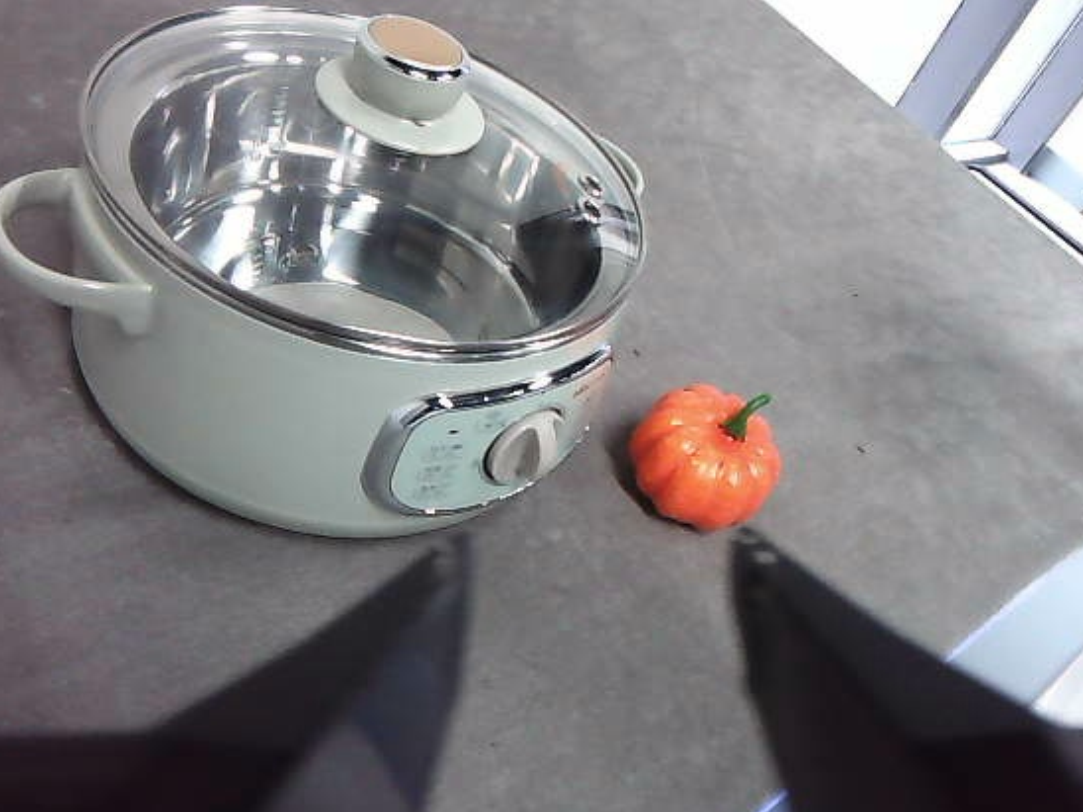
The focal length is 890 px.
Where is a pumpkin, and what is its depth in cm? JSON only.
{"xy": [704, 455], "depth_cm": 47.1}
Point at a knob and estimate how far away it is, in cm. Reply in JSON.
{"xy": [520, 455], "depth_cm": 37.2}
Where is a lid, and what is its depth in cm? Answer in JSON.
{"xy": [340, 174], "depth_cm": 47.0}
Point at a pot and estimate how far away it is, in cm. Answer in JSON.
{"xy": [358, 257], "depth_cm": 50.9}
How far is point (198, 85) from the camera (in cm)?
41.2
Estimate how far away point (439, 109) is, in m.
0.369
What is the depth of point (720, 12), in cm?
109.7
